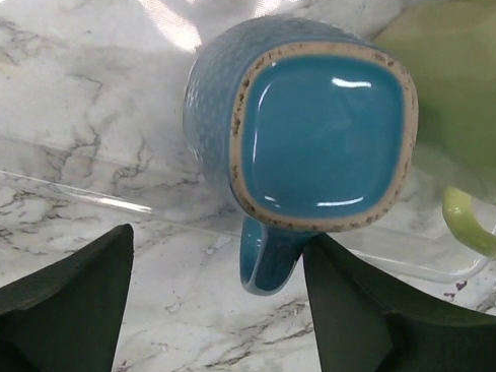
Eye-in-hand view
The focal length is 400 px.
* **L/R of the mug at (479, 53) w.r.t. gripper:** right
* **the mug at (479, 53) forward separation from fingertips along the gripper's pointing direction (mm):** 27
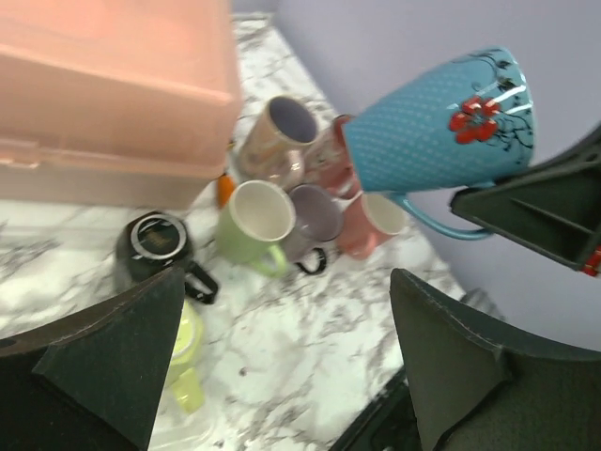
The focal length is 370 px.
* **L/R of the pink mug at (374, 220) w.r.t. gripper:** right
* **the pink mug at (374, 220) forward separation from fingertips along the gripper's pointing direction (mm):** 293
